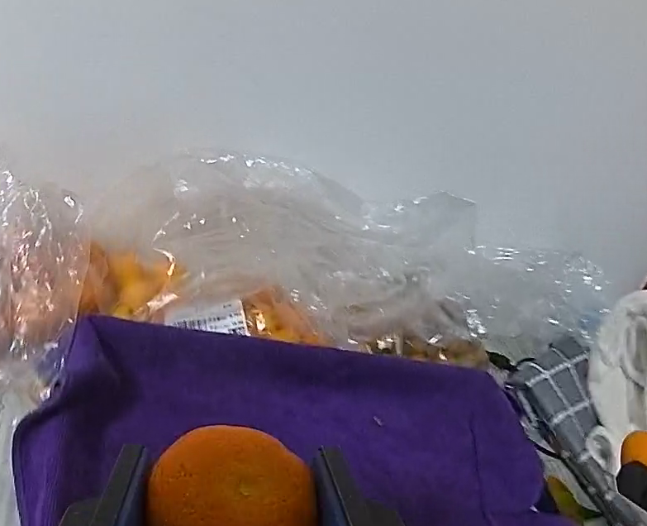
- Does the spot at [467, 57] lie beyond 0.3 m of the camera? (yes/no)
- yes
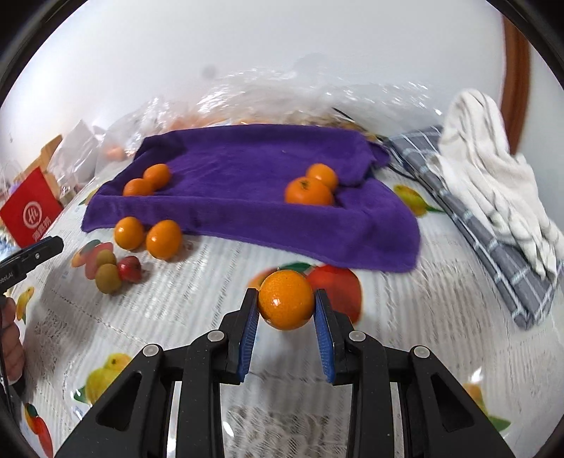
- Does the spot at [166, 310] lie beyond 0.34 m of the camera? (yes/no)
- no
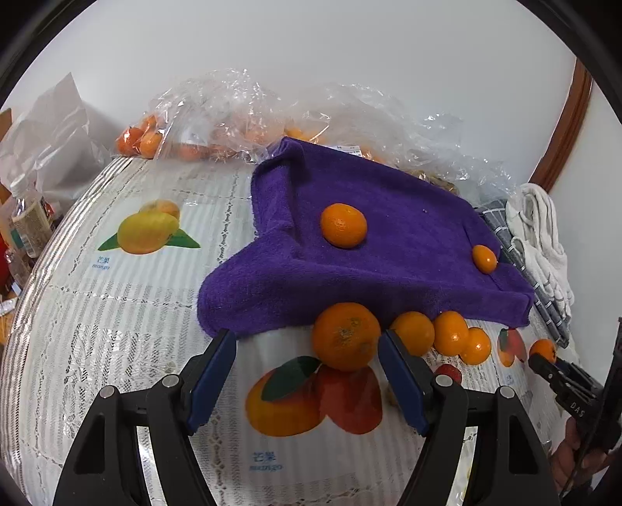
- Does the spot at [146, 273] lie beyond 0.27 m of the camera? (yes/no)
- no
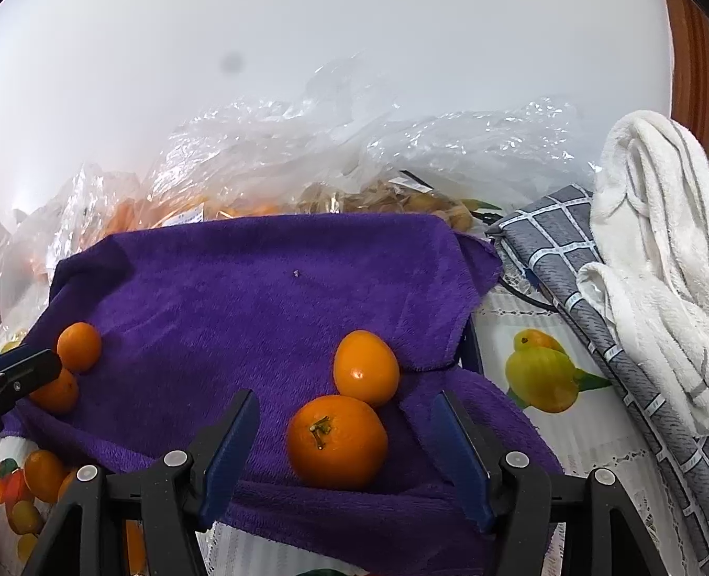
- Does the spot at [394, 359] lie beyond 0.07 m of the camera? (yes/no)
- yes
